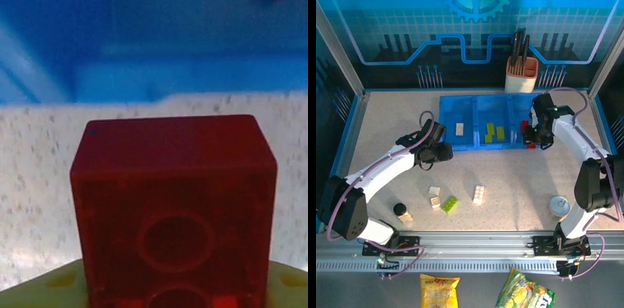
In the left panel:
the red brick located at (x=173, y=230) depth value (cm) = 6.9
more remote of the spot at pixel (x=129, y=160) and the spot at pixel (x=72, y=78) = spot at pixel (x=72, y=78)
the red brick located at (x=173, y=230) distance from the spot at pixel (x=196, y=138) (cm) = 1.6
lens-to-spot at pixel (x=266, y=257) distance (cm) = 7.1
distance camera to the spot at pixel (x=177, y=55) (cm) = 14.5
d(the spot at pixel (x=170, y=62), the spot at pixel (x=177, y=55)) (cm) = 0.4
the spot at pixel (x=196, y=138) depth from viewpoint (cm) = 7.2
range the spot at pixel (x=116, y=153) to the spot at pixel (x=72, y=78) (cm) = 8.5
